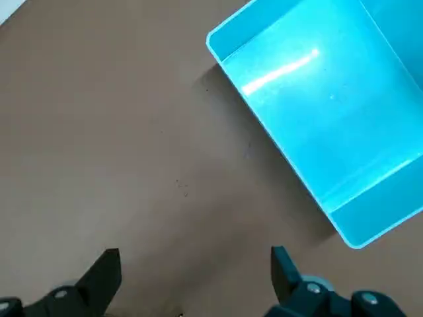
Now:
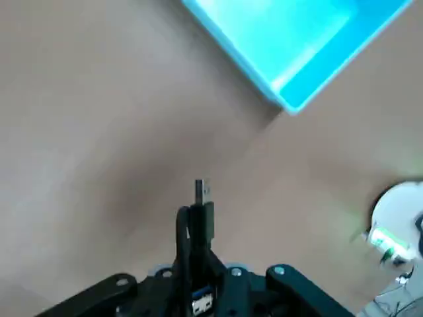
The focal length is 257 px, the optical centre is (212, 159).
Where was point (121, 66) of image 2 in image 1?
[176, 153]
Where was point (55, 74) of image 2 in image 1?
[117, 152]
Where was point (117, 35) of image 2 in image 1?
[180, 125]
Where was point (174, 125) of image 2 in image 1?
[217, 220]
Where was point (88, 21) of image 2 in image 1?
[156, 110]
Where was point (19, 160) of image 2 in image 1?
[65, 221]
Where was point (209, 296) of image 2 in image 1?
on the gripper
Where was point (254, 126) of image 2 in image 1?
[305, 239]
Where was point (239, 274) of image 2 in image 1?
on the gripper
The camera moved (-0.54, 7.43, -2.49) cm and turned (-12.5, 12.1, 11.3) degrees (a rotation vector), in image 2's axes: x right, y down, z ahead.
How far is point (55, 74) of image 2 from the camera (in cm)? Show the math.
Match in image 1: (117, 152)
Lens distortion: small
With the camera's turn undone = (117, 152) rotated by (12.5, -12.1, -11.3) degrees = (41, 118)
Disparity in y = 118 - 74 = 44 px
Pixels from centre = 118 - 159 = -41 px
Depth = (focal length * move down - pixels from centre * move ahead) / disparity = (257 * 7.43 - (-41) * (-2.49)) / 44 = (1909.51 - 102.09) / 44 = 1807.42 / 44 = 41.1 cm
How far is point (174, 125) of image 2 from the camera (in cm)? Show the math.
Match in image 1: (217, 220)
Lens distortion: small
With the camera's turn undone = (217, 220) rotated by (12.5, -12.1, -11.3) degrees = (169, 167)
Disparity in y = 167 - 125 = 42 px
Pixels from centre = 167 - 159 = 8 px
Depth = (focal length * move down - pixels from centre * move ahead) / disparity = (257 * 7.43 - 8 * (-2.49)) / 42 = (1909.51 - (-19.92)) / 42 = 1929.43 / 42 = 45.9 cm
